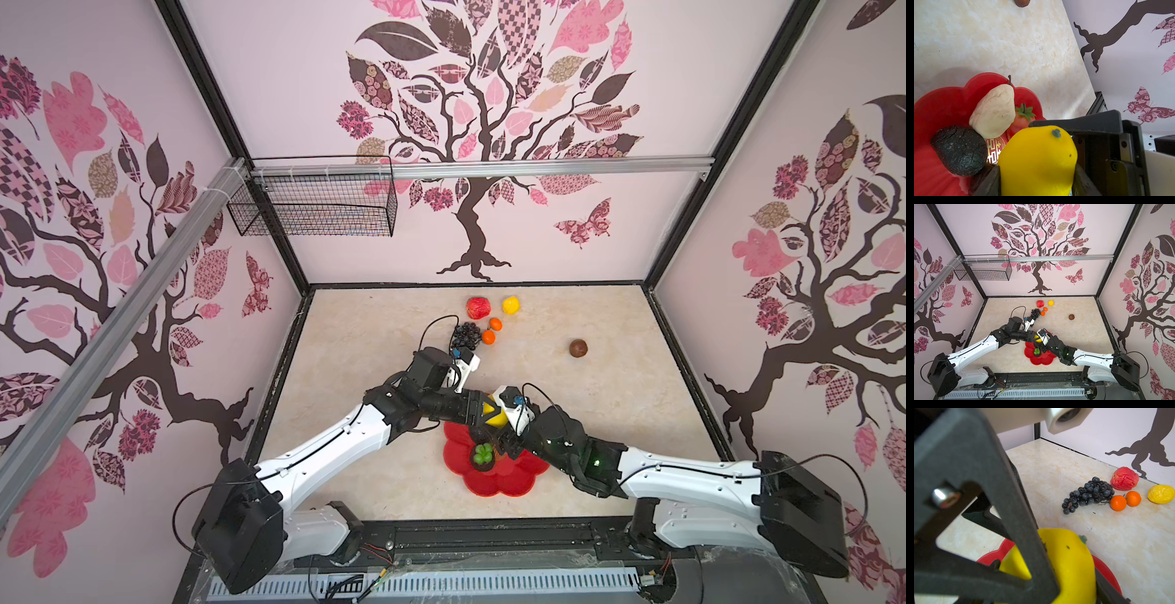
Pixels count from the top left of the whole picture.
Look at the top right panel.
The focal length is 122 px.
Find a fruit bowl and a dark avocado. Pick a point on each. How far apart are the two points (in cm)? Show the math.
Fruit bowl: at (915, 169), depth ≈ 14.5 cm
Dark avocado: at (960, 151), depth ≈ 15.9 cm
Difference in the image plane ≈ 4.9 cm
Depth difference = 15.9 − 14.5 = 1.4 cm
Total distance = √(difference in the image plane² + depth difference²) = √(4.9² + 1.4²) = 5.1 cm
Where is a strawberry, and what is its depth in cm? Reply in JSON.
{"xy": [1022, 120], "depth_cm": 22.9}
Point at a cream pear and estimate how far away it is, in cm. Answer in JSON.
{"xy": [994, 111], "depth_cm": 18.3}
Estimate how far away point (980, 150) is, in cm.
17.5
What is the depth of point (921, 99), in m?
0.144
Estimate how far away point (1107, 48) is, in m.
0.550
